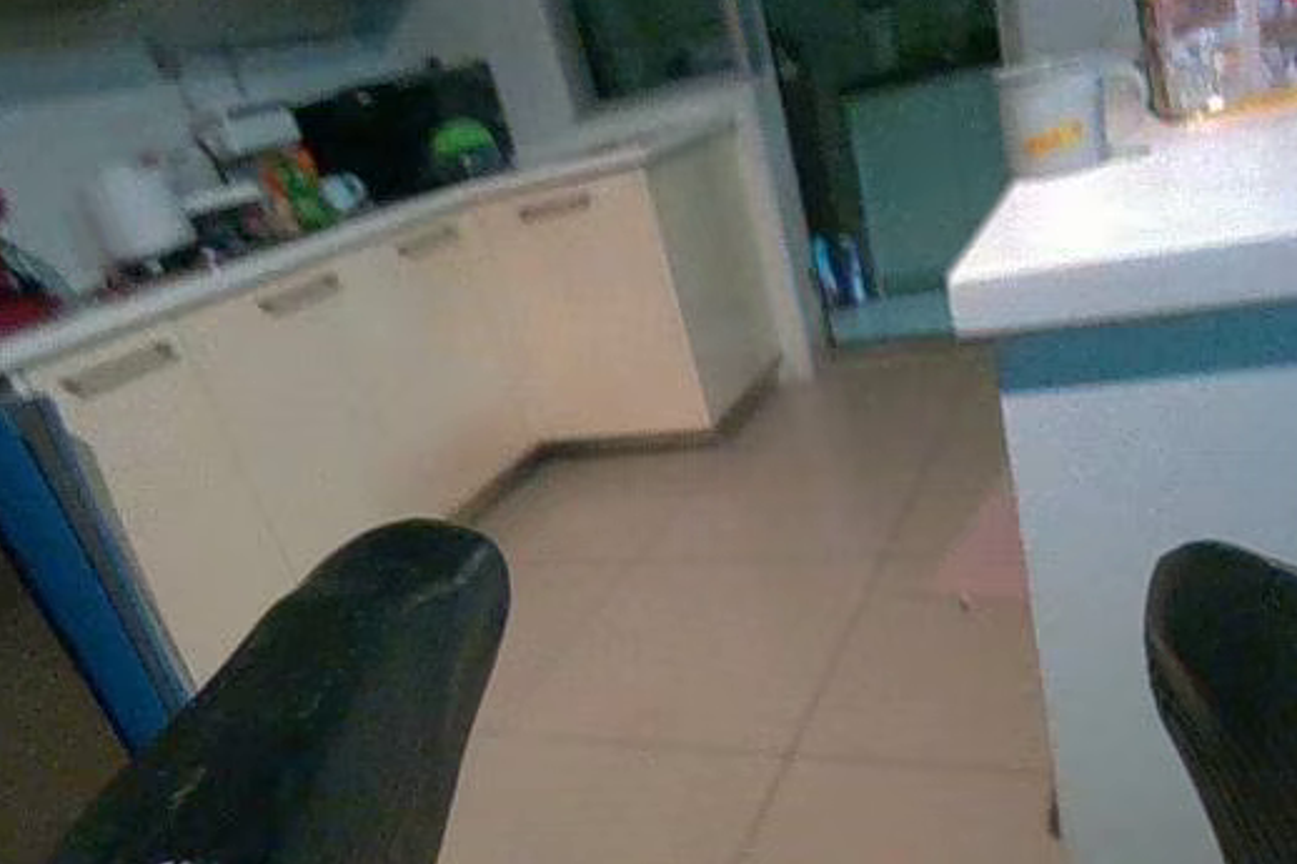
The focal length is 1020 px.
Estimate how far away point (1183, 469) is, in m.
0.575
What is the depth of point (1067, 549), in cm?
62.5
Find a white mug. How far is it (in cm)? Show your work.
Position in the image: (1052, 101)
Edge pixels: (1069, 58), (1082, 168)
Apparent size = √((1082 − 1069)² + (168 − 58)²) = 111 px
Real size ≈ 7.8 cm
Depth = focal length × real size / apparent size = 1020 × 7.8 / 111 = 71.7 cm
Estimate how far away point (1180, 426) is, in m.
0.564
